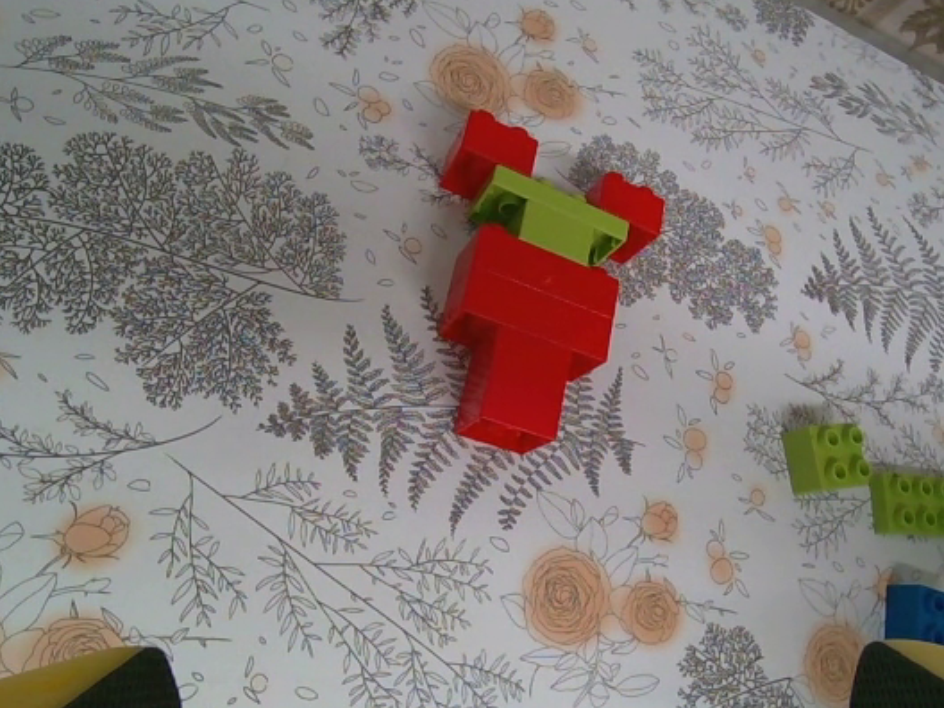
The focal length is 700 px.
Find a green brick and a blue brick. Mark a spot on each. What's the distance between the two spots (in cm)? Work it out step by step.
Green brick: at (825, 455), depth ≈ 33.2 cm
Blue brick: at (928, 615), depth ≈ 33.4 cm
Difference across the image ≈ 9.4 cm
Depth difference = 33.4 − 33.2 = 0.2 cm
Total distance = √(difference across the image² + depth difference²) = √(9.4² + 0.2²) = 9.4 cm
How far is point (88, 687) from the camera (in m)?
0.078
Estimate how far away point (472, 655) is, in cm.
26.7
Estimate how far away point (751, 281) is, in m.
0.365
